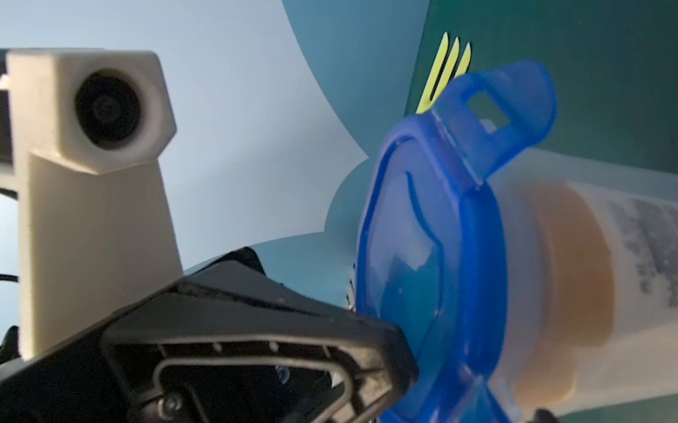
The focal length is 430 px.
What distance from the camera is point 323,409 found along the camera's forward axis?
11.3 centimetres

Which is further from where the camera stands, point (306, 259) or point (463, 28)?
point (306, 259)

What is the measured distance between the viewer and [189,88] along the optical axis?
547 millimetres

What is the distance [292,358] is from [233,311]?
0.023 metres

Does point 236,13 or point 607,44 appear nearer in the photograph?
point 607,44

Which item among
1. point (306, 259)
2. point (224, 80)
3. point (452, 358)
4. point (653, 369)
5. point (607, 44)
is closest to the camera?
point (452, 358)

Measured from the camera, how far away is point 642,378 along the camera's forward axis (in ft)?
0.380

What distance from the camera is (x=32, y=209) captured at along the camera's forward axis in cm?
12.6

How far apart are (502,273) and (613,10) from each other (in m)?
0.213

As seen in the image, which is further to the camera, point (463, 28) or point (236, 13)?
point (236, 13)

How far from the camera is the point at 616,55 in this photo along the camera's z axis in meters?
0.217

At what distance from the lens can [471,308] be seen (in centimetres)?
9.0

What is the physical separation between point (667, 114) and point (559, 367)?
0.497ft

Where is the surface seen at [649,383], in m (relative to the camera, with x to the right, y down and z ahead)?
(0.094, 0.049, 0.119)

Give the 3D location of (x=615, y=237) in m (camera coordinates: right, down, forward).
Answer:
(0.074, 0.007, 0.106)

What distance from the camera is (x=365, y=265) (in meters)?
0.144

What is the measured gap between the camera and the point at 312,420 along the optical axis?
11.5 centimetres

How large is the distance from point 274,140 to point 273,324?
0.490 meters

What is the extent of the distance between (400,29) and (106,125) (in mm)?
469

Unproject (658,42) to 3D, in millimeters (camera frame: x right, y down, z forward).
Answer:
(160, -79, 191)

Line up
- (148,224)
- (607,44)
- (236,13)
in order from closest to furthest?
(148,224), (607,44), (236,13)

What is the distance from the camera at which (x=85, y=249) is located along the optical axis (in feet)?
0.446

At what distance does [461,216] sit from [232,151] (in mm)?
527
